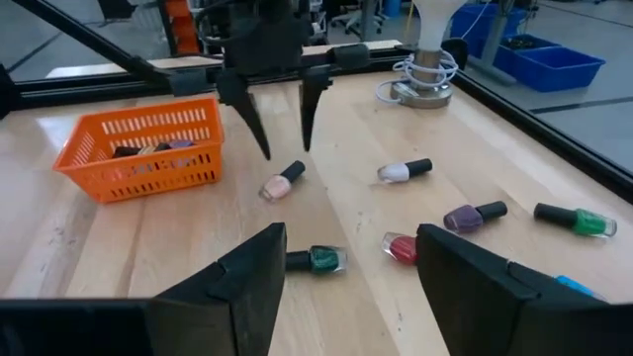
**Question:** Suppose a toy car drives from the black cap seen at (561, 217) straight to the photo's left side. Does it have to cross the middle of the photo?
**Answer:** yes

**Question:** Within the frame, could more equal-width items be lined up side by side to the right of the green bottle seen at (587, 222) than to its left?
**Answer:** no

